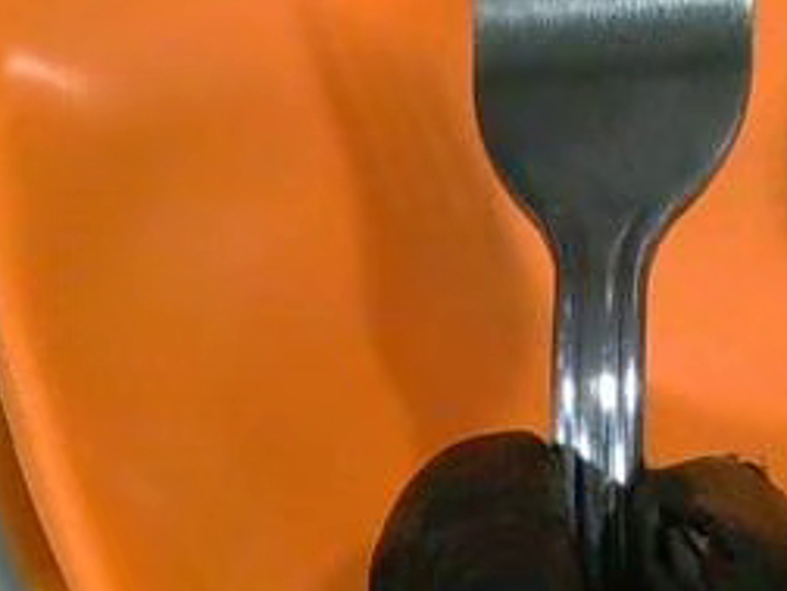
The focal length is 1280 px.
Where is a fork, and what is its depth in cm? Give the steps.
Location: (613, 64)
Opposite edges: (479, 113), (744, 107)
Apparent span = √((744 - 479)² + (113 - 107)²) = 265 px
Actual span ≈ 2.3 cm
Distance = focal length × actual span / apparent span = 1280 × 2.3 / 265 = 11.1 cm
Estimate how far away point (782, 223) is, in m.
0.176
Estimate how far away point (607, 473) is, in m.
0.100
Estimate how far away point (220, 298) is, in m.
0.161
